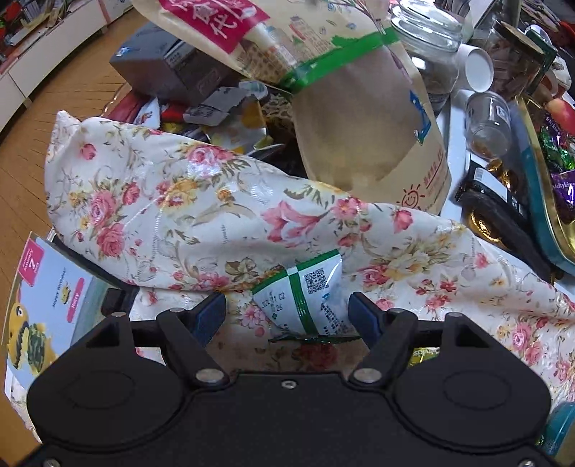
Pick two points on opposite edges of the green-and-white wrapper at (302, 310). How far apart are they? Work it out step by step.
Real size: about 4.2 cm
Edges: (294, 265), (308, 337)
Size in the image = sqrt((308 - 294)^2 + (337 - 265)^2) = 73 px
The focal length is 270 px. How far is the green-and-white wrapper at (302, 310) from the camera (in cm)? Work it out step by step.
Distance from the camera = focal length * real size / size in the image = 270 * 4.2 / 73 = 15.5 cm
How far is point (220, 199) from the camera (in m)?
0.133
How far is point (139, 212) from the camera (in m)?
0.143
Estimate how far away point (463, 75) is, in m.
0.192
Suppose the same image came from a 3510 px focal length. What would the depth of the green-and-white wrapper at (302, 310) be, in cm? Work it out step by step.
Distance from the camera = focal length * real size / size in the image = 3510 * 4.2 / 73 = 201.9 cm
